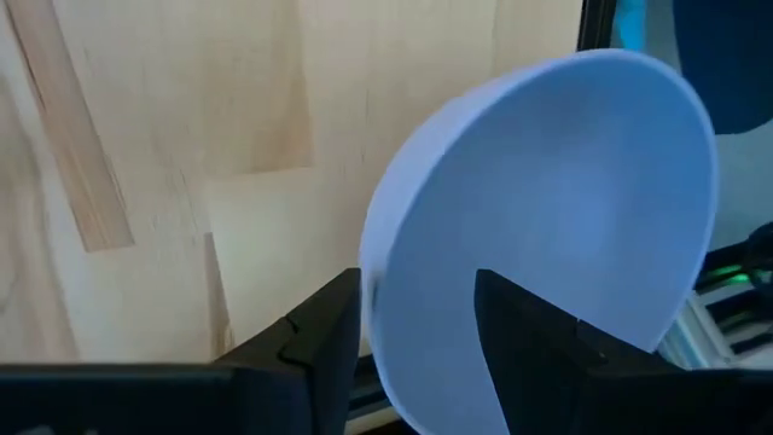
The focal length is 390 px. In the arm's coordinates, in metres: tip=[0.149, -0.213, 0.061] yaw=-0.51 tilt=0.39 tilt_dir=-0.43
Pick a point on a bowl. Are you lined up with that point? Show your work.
Bowl: at (568, 207)
Where the gripper would land: (347, 213)
Gap right in the picture ≈ 0.084 m
Gap up in the picture ≈ 0.005 m
Picture right, in the arm's axes = (cos(yaw), sin(yaw)) = (cos(-0.51), sin(-0.51)) = (0.873, -0.488)
Picture up, in the arm's axes = (-sin(yaw), cos(yaw)) = (0.488, 0.873)
Move = gap right * picture right + gap up * picture up = 0.084 * (0.873, -0.488) + 0.005 * (0.488, 0.873) = (0.076, -0.037) m
Goal = tip + move = (0.149, -0.213) + (0.076, -0.037) = (0.225, -0.250) m
Distance to move = sqrt(0.076^2 + (-0.037)^2) = 0.085 m
Lined up (within 0.02 m)? 0.085 >= 0.02, so no
